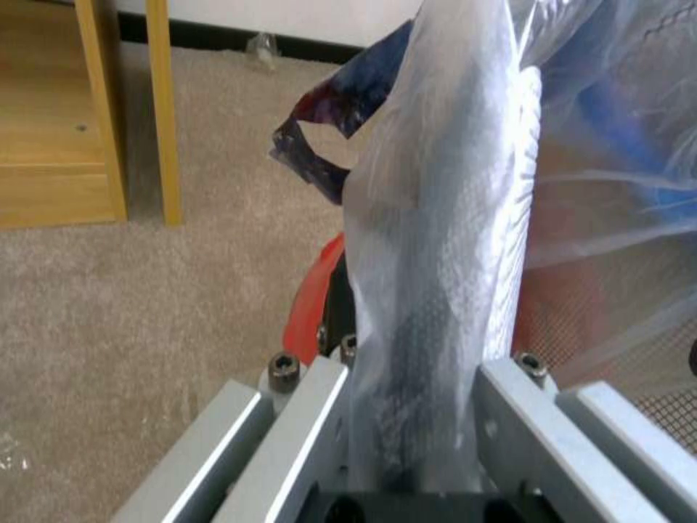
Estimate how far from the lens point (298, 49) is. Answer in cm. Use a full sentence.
Relative to the camera, point (298, 49) sits at a depth of 105.4cm.
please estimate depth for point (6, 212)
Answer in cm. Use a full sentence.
Point (6, 212) sits 51.5cm from the camera.
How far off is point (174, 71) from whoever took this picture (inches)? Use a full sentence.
The depth of point (174, 71) is 33.7in.
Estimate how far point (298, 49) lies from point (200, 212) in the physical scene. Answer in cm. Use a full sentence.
The straight-line distance between point (200, 212) and point (298, 49) is 58.1cm.
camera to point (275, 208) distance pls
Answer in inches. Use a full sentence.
The camera is separated from point (275, 208) by 28.5in.
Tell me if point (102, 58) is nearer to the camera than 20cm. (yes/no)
no
